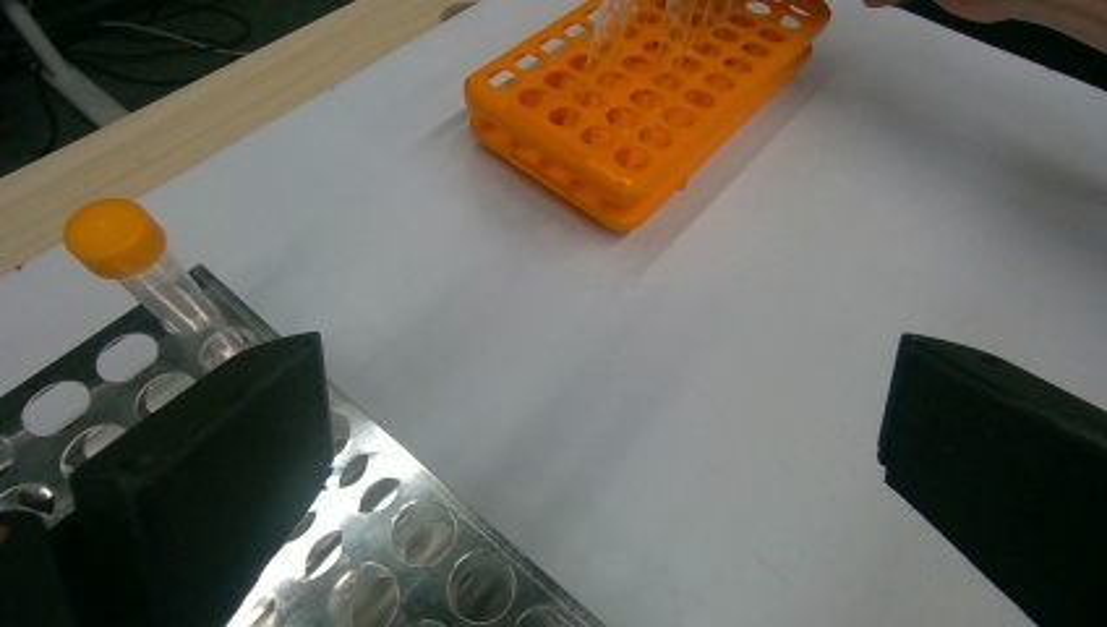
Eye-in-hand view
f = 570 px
<question>width of the orange cap? Answer in cm. Number only.</question>
<answer>2.3</answer>
<question>Depth estimate for the orange rack, please. Answer in cm. Number only.</question>
<answer>30.3</answer>
<question>i need the depth for the orange cap
Answer in cm. Number only.</question>
<answer>15.2</answer>
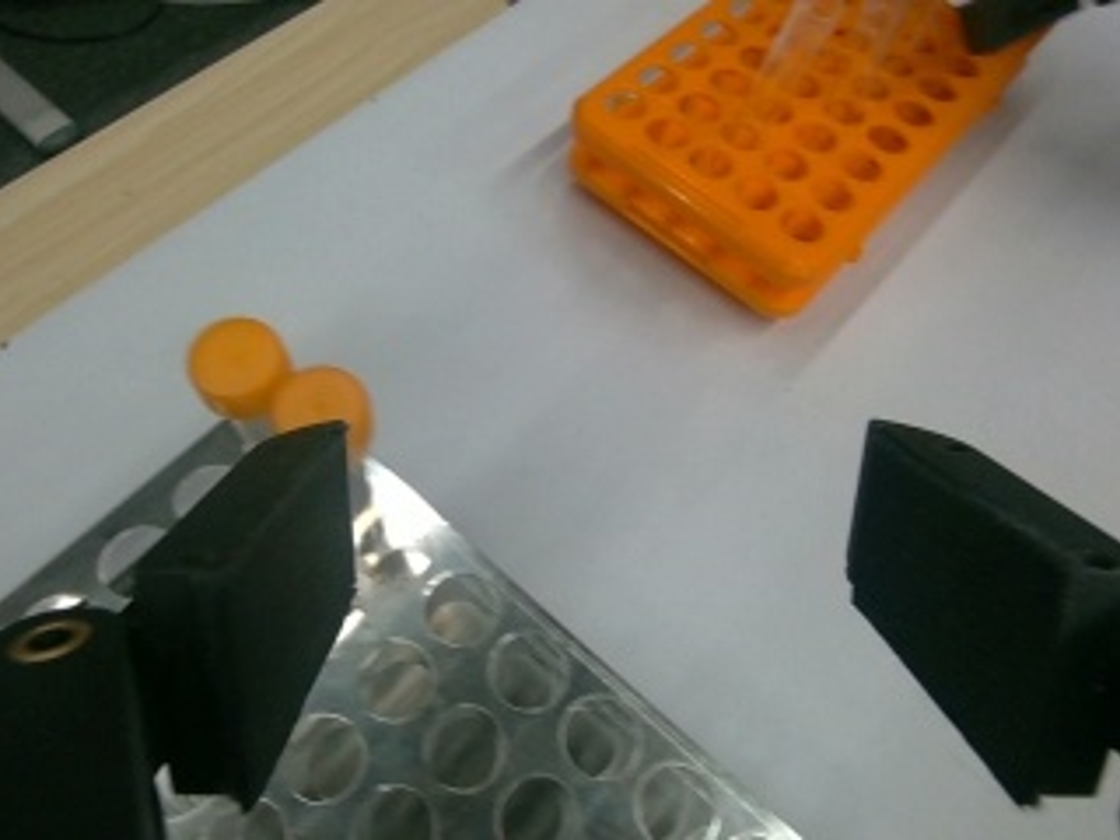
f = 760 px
<question>Depth estimate for the orange cap at (239, 362), please. Answer in cm. Number only.</question>
<answer>16.3</answer>
<question>i need the depth for the orange rack
Answer in cm. Number only.</question>
<answer>30.5</answer>
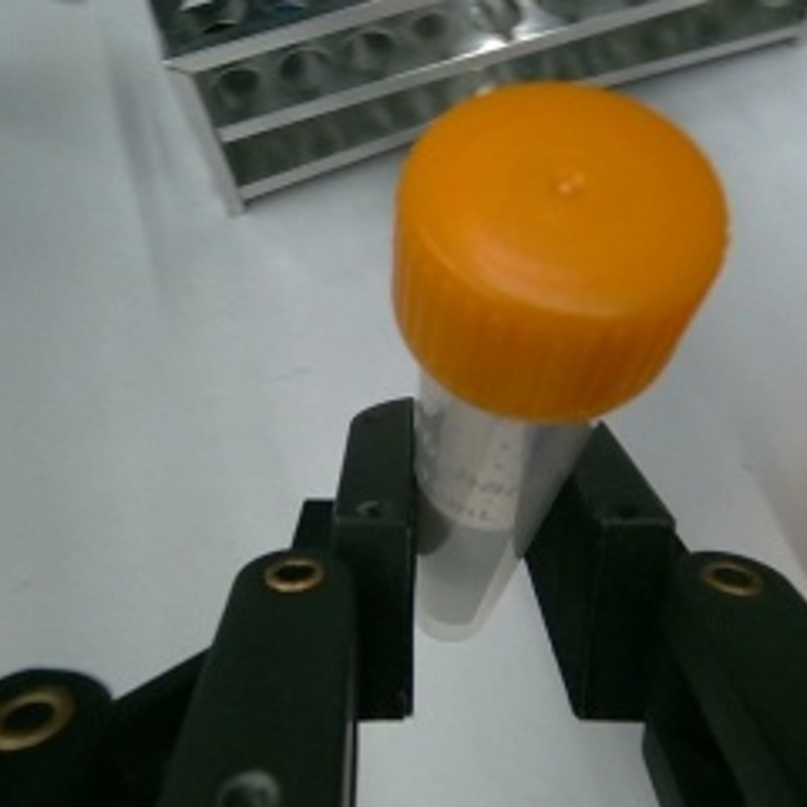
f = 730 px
<question>Depth estimate for the orange cap at (563, 216), please. Answer in cm. Number only.</question>
<answer>4.7</answer>
<question>i need the depth for the metal rack at (314, 79)
Answer in cm. Number only.</question>
<answer>24.4</answer>
